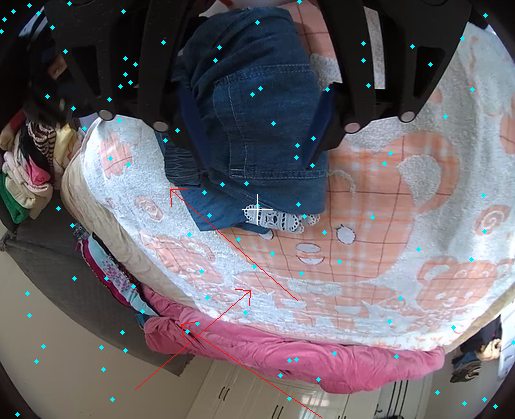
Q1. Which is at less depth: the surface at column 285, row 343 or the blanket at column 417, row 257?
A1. The blanket at column 417, row 257

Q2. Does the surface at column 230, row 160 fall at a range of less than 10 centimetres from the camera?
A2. No

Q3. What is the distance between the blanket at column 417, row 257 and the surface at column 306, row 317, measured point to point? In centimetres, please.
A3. 33.6 centimetres

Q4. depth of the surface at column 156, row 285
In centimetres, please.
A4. 85.1 centimetres

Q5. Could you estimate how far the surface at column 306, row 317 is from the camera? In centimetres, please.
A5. 45.2 centimetres

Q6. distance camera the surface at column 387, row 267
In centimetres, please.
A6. 24.0 centimetres

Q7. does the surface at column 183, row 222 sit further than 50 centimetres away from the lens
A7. No

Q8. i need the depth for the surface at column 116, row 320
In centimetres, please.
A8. 111.6 centimetres

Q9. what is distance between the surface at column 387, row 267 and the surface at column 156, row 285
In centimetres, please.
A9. 96.7 centimetres

